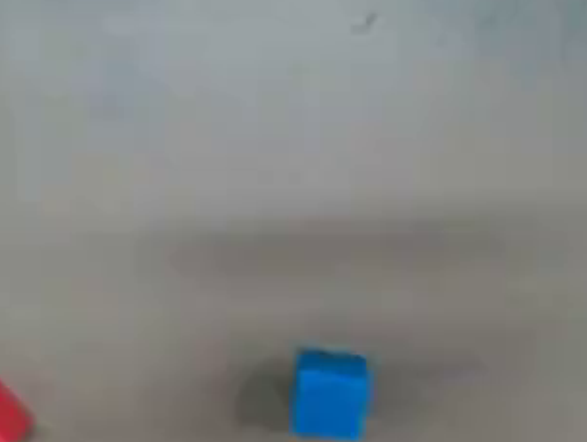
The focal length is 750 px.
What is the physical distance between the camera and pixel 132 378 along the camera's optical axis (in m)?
0.40

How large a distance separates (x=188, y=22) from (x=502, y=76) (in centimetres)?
15.6

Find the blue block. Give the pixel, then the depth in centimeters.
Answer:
[328,394], 36.6 centimeters

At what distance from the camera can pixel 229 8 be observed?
37.5 cm

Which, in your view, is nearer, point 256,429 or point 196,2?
point 196,2

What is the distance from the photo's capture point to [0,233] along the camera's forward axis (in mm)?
389

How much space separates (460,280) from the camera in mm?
393

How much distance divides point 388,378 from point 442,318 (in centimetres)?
4.4

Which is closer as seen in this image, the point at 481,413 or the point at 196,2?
the point at 196,2

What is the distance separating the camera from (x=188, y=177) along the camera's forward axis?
0.39 m

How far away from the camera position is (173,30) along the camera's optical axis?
14.82 inches

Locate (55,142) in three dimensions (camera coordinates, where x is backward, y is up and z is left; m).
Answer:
(-0.383, 0.038, 0.119)

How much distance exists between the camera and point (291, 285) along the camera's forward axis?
39.3 cm

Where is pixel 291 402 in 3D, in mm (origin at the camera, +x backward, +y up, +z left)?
(-402, -99, 1)

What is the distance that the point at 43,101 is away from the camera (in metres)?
0.38

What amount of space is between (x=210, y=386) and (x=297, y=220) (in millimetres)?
102

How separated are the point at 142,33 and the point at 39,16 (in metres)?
0.05
